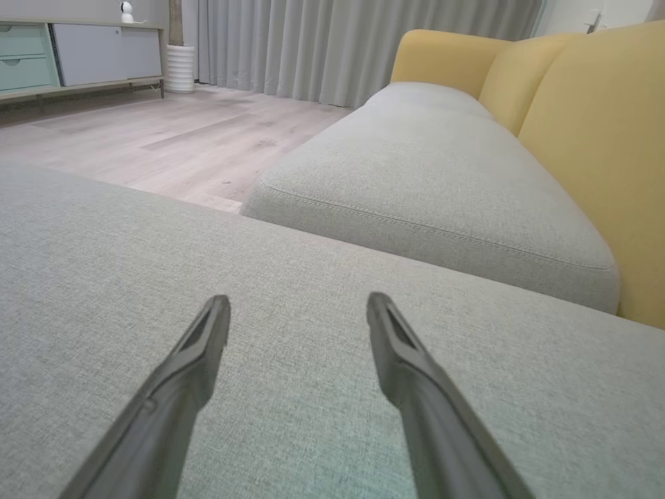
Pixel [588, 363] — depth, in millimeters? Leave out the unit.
220
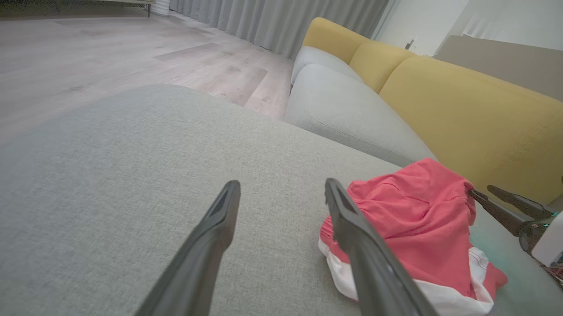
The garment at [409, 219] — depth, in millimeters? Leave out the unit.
237
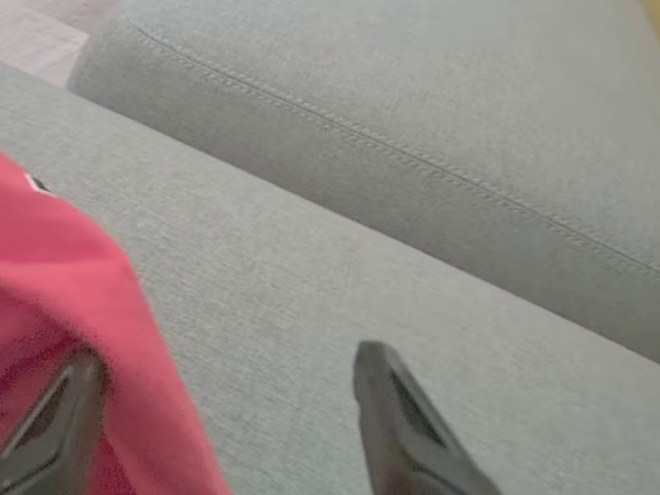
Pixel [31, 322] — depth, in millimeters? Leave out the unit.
95
